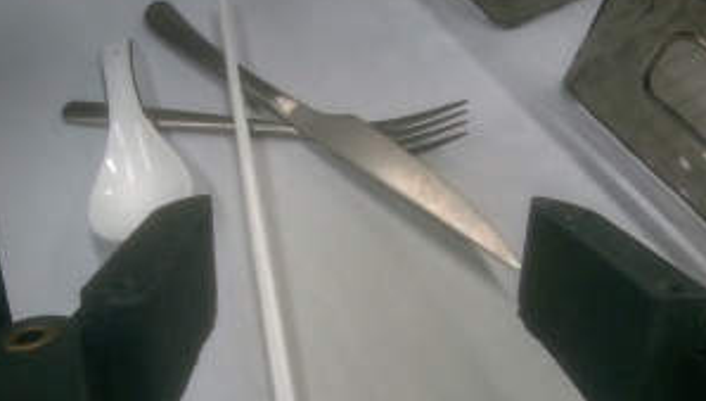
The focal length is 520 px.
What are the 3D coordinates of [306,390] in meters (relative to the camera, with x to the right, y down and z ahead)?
(-0.017, 0.068, 0.184)

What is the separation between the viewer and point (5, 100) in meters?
0.250

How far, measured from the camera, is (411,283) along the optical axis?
20.4 centimetres

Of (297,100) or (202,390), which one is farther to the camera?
(297,100)

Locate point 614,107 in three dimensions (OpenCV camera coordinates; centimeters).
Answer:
(11.3, -4.0, 22.9)

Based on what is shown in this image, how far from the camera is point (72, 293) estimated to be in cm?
20.0

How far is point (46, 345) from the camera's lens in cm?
6.2

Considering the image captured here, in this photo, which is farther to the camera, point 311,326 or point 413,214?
point 413,214

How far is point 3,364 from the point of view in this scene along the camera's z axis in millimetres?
58

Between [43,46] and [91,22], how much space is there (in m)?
0.028

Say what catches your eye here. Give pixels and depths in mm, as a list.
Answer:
- white spoon (129, 176): 213 mm
- fork (418, 124): 234 mm
- knife (377, 162): 221 mm

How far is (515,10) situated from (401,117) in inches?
3.41

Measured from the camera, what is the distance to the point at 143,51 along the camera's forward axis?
0.266m

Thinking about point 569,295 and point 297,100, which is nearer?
point 569,295

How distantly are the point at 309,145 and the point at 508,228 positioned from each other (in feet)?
0.306

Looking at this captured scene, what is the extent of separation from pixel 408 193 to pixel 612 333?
0.138 meters

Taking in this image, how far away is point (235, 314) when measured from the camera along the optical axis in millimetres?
197

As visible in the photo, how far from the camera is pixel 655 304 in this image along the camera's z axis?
0.070 meters
